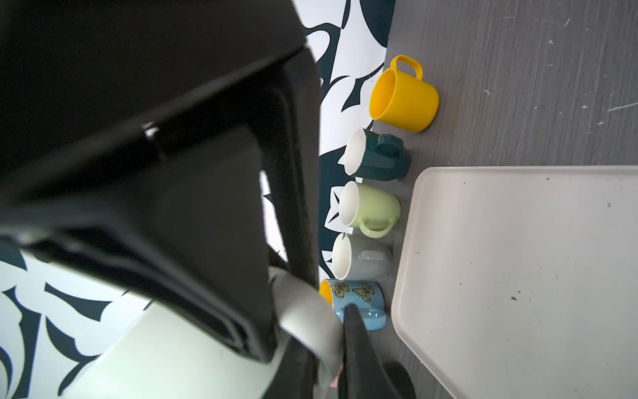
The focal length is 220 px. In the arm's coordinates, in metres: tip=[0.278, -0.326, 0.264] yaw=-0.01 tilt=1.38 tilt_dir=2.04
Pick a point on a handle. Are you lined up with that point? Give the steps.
Handle: at (311, 321)
Where the gripper would land, going straight down: (623, 330)
Error right in the picture ≈ 0.020 m, ignoring height (the point only appears left of the landing spot because of the viewpoint)
Error up in the picture ≈ -0.003 m
Picture right, in the arm's axes = (cos(yaw), sin(yaw)) = (cos(-0.01), sin(-0.01)) = (1.000, -0.010)
Picture up, in the arm's axes = (-sin(yaw), cos(yaw)) = (0.010, 1.000)
Move = error right × picture right + error up × picture up = 0.020 × (1.000, -0.010) + (-0.003) × (0.010, 1.000) = (0.020, -0.003) m
Goal = tip + move = (0.278, -0.326) + (0.020, -0.003) = (0.298, -0.329) m
Distance to move = √(0.020² + (-0.003)²) = 0.02022 m
Lined up (within 0.02 m)? 0.02022 ≥ 0.02, so no
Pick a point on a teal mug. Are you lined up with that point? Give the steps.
Teal mug: at (376, 162)
Where the gripper would land, going straight down: (623, 330)
Error right in the picture ≈ -0.149 m
Error up in the picture ≈ 0.253 m
Picture right, in the arm's axes = (cos(yaw), sin(yaw)) = (cos(-0.01), sin(-0.01)) = (1.000, -0.010)
Picture up, in the arm's axes = (-sin(yaw), cos(yaw)) = (0.010, 1.000)
Move = error right × picture right + error up × picture up = -0.149 × (1.000, -0.010) + 0.253 × (0.010, 1.000) = (-0.146, 0.254) m
Goal = tip + move = (0.278, -0.326) + (-0.146, 0.254) = (0.132, -0.072) m
Distance to move = √((-0.146)² + 0.254²) = 0.293 m
Lined up (within 0.02 m)? 0.293 ≥ 0.02, so no
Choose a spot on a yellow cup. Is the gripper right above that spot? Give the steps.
Yellow cup: at (404, 98)
Where the gripper would land, going straight down: (623, 330)
Error right in the picture ≈ -0.059 m
Error up in the picture ≈ 0.310 m
Picture right, in the arm's axes = (cos(yaw), sin(yaw)) = (cos(-0.01), sin(-0.01)) = (1.000, -0.010)
Picture up, in the arm's axes = (-sin(yaw), cos(yaw)) = (0.010, 1.000)
Move = error right × picture right + error up × picture up = -0.059 × (1.000, -0.010) + 0.310 × (0.010, 1.000) = (-0.056, 0.311) m
Goal = tip + move = (0.278, -0.326) + (-0.056, 0.311) = (0.222, -0.015) m
Distance to move = √((-0.056)² + 0.311²) = 0.316 m
Lined up (within 0.02 m)? 0.316 ≥ 0.02, so no
